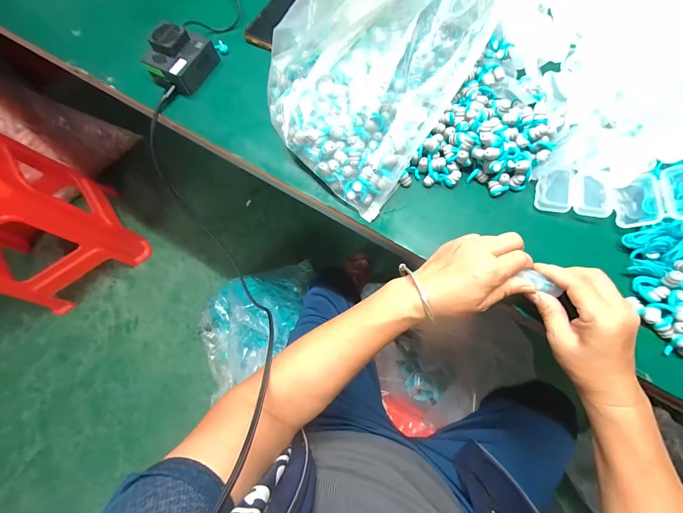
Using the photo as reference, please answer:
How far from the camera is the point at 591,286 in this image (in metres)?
0.27

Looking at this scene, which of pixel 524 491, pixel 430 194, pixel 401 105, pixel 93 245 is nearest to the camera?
pixel 401 105

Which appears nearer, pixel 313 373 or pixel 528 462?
pixel 313 373

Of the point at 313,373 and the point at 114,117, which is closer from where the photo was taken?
the point at 313,373

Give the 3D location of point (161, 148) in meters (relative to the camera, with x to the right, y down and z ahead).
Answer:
(-0.707, -0.423, 1.186)

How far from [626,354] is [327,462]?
0.943 feet

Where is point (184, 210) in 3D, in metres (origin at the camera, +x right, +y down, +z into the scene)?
(-0.685, -0.202, 1.318)

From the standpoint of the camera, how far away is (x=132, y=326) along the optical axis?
1.08 meters

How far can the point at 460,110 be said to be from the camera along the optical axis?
1.224 ft

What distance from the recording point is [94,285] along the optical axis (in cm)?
108.5

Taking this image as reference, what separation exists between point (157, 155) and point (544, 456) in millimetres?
1433

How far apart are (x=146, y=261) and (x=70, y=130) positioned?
1.584ft

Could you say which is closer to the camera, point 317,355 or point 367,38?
point 317,355

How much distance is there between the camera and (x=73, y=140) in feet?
3.27

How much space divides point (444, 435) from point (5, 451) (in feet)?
4.95

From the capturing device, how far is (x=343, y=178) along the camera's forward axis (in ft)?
1.14

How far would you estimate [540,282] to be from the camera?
0.30 m

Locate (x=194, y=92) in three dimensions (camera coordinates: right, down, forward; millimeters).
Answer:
(-207, -229, 424)

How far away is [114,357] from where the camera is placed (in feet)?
3.46

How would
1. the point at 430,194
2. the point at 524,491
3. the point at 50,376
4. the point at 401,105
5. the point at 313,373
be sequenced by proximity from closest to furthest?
the point at 313,373
the point at 401,105
the point at 430,194
the point at 524,491
the point at 50,376

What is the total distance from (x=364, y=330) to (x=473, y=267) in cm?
11.9

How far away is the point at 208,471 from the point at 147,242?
1114mm

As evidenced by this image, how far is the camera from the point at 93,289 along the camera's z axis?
3.571ft
